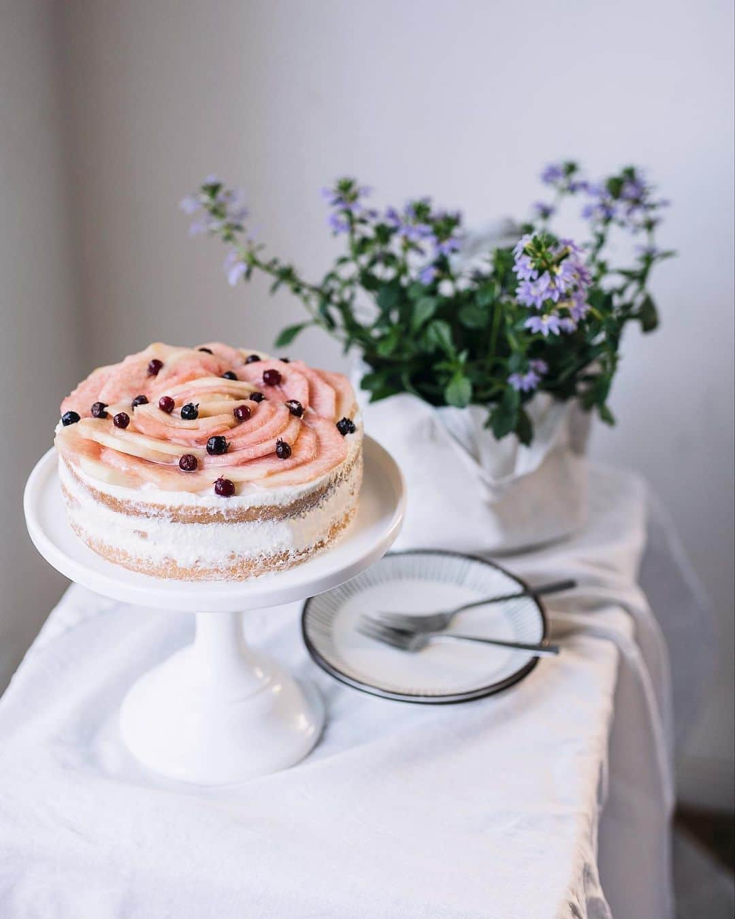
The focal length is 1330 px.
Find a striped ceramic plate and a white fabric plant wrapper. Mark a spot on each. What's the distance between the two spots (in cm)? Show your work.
Striped ceramic plate: pixel (439, 658), depth ≈ 108.1 cm
White fabric plant wrapper: pixel (484, 474), depth ≈ 118.2 cm
Difference across the image ≈ 15.5 cm
Depth difference = 118.2 - 108.1 = 10.1 cm
Total distance = √(difference across the image² + depth difference²) = √(15.5² + 10.1²) = 18.5 cm
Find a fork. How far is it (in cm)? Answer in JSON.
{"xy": [446, 617], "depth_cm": 110.8}
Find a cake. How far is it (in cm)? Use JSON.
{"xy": [209, 461], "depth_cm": 89.7}
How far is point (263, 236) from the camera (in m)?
1.585
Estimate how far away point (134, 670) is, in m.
1.082
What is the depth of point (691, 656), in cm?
150.0
